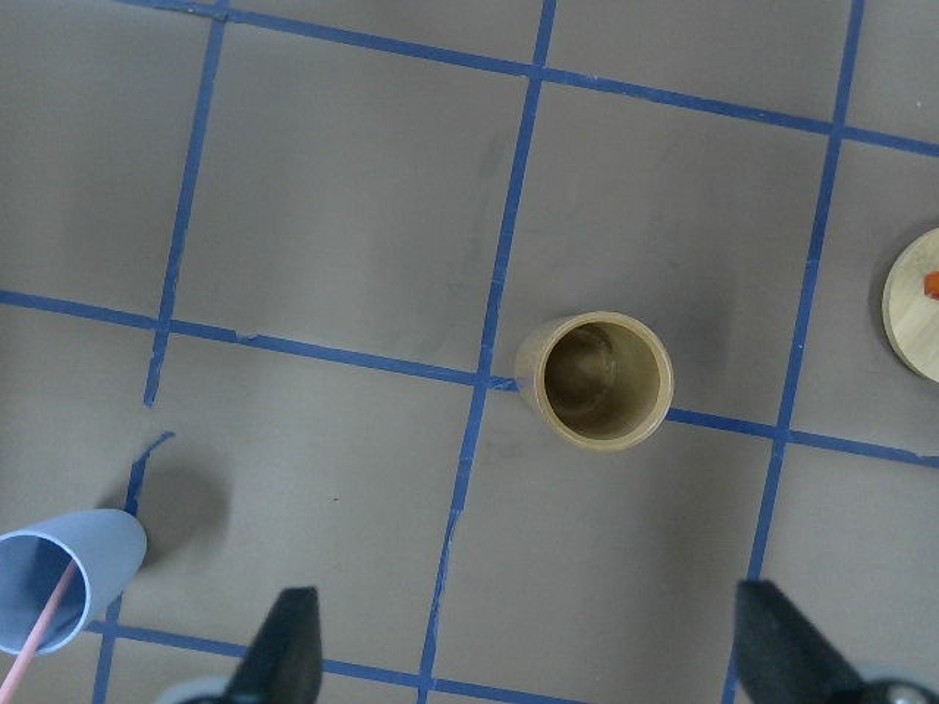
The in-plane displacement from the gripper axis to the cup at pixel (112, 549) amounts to 25.7 centimeters left and 10.3 centimeters down.
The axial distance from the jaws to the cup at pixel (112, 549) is 29.1 centimeters.
